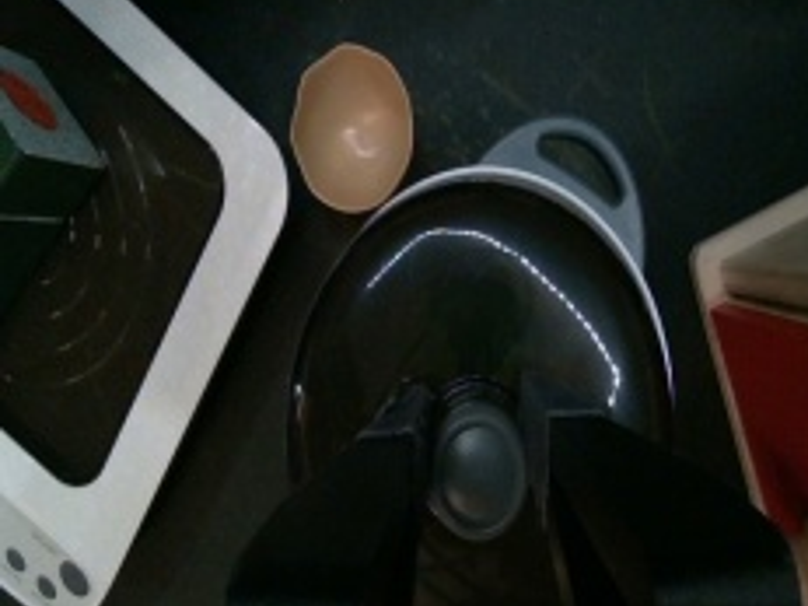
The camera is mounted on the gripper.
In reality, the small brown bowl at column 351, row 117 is 0.043 m wide.
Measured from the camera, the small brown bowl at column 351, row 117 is 0.206 m away.
